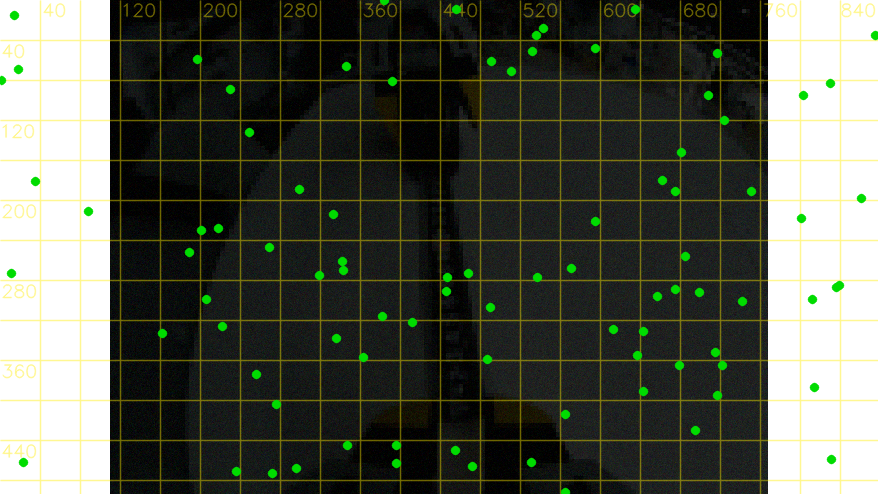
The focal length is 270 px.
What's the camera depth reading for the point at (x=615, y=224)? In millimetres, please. 181
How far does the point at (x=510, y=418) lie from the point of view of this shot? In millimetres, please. 76
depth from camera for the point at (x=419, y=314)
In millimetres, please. 153
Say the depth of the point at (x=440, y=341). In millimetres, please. 129
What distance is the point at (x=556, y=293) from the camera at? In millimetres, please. 152
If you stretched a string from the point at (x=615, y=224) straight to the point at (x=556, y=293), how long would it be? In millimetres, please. 89
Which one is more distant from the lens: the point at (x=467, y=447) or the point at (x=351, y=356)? point at (x=351, y=356)
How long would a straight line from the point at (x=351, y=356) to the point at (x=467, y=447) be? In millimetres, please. 82
